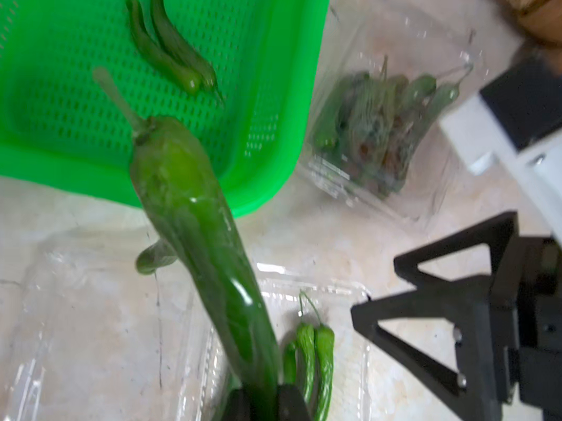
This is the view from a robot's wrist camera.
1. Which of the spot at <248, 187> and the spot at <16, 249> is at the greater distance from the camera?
spot at <16, 249>
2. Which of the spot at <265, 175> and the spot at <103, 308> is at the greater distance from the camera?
spot at <103, 308>
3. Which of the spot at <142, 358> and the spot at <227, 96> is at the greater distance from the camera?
spot at <227, 96>
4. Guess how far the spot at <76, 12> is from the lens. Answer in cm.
29.6
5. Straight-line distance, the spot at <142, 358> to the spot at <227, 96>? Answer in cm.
22.4
